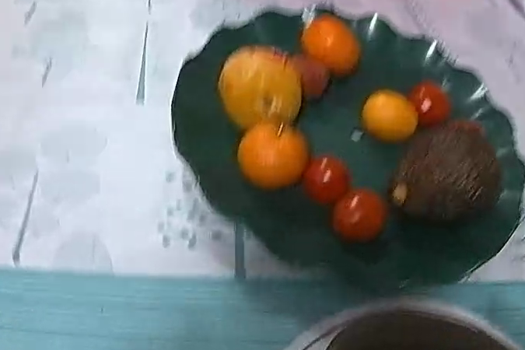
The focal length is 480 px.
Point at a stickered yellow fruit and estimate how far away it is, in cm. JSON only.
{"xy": [258, 82], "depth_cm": 26.8}
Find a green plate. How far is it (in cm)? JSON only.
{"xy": [414, 250], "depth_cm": 26.4}
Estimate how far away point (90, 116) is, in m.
0.31
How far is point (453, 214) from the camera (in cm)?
24.6
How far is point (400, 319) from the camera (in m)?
0.22
